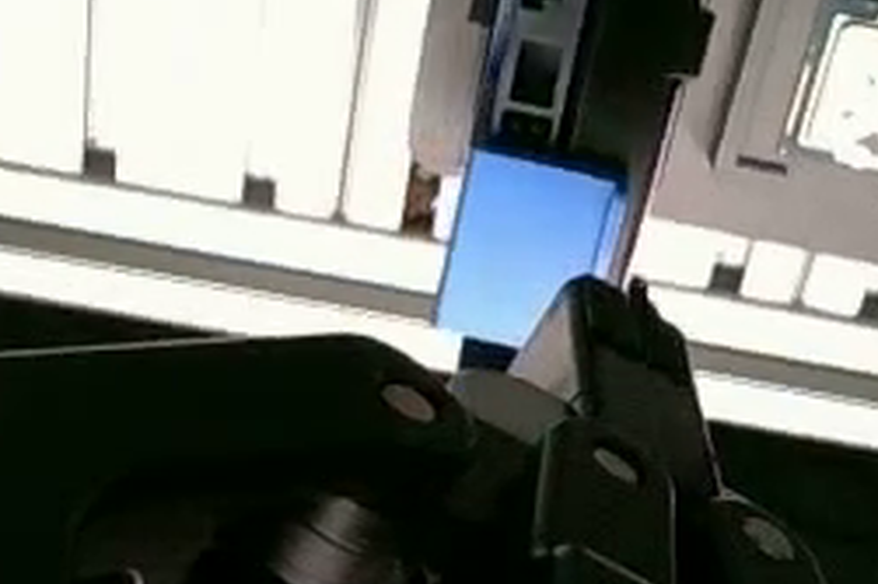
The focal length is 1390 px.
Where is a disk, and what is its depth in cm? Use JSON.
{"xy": [529, 239], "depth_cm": 17.9}
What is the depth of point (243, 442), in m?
0.100
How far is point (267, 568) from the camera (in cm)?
11.0
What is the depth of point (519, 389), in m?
0.144
